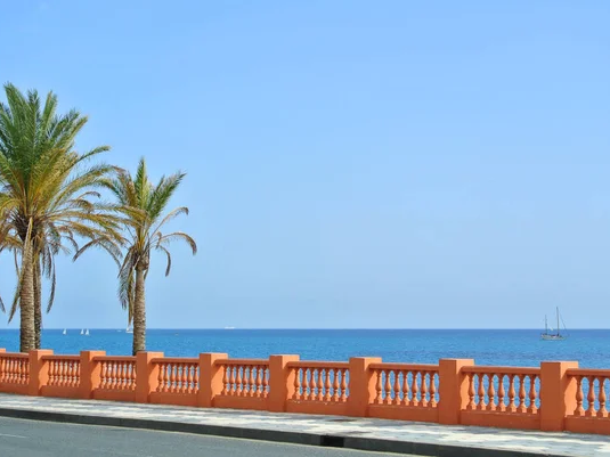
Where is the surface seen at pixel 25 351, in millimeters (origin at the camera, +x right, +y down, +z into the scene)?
(-8747, 3856, 32865)

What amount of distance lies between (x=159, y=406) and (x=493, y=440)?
9684 millimetres

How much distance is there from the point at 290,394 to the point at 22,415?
589cm

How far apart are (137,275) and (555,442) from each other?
2514 cm

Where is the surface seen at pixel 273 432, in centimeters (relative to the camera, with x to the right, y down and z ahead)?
(-54, 346, 1777)

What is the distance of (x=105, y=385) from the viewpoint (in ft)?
84.0

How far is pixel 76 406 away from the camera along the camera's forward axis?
928 inches

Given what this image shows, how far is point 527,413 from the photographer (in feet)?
58.5

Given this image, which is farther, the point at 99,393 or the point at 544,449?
the point at 99,393

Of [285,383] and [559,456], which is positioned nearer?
[559,456]

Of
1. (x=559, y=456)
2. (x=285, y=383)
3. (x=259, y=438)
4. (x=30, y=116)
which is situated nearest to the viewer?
(x=559, y=456)

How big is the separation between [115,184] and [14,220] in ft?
22.3

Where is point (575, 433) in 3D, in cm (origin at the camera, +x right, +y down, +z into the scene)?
(437, 332, 1693)

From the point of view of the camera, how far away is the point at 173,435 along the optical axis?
18.3 meters

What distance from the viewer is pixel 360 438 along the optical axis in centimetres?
1646

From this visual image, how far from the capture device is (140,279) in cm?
3872

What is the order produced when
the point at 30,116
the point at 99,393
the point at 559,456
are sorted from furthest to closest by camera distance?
the point at 30,116, the point at 99,393, the point at 559,456

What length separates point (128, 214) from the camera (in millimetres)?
34942

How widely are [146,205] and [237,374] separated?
1779 centimetres

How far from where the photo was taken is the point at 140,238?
3869cm

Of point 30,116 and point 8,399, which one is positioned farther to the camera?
point 30,116

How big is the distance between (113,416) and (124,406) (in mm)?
2663

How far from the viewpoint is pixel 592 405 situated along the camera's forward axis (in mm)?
17050
